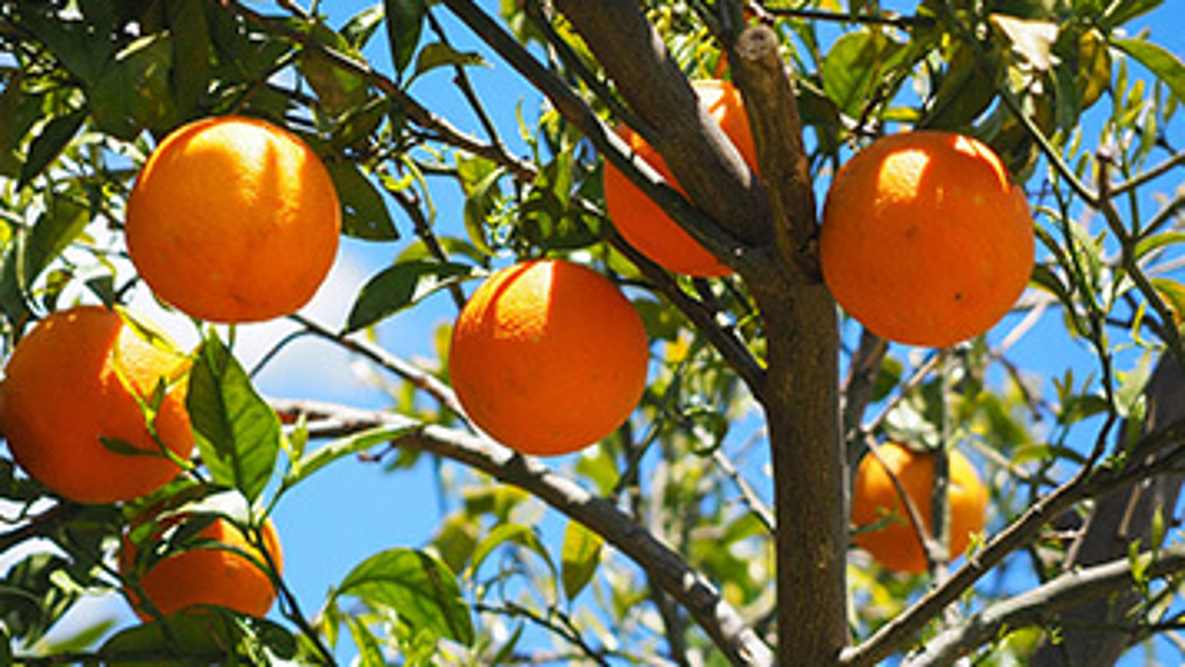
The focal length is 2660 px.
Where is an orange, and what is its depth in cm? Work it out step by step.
Pixel: (927, 237)
Edge pixels: (864, 150), (987, 326)
Apparent span = sqrt((987 - 864)**2 + (326 - 150)**2) = 215 px
Actual span ~ 7.4 cm
Depth = focal length * actual span / apparent span = 2660 * 7.4 / 215 = 91.6 cm
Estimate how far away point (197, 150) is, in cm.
91.7
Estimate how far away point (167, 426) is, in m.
1.01
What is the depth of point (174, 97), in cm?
96.3
